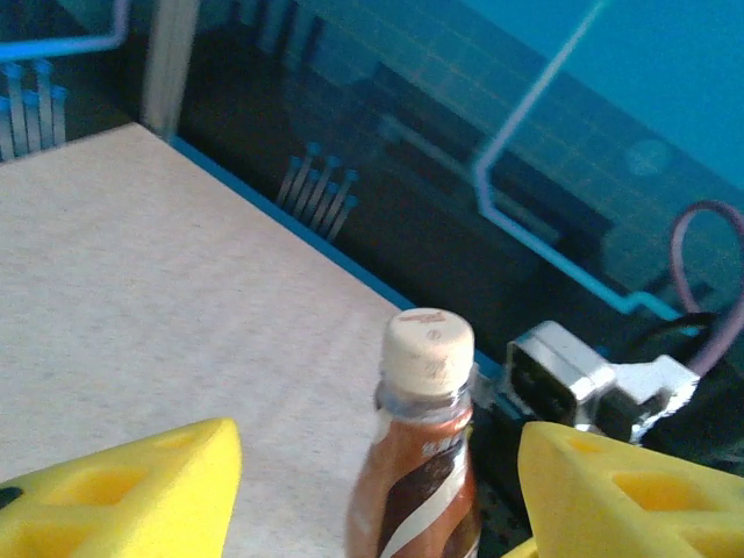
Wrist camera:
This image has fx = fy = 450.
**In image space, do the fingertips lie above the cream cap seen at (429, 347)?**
No

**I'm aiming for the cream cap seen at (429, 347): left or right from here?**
Right

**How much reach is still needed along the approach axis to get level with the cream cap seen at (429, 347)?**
2.1 in

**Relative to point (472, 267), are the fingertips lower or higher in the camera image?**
Lower

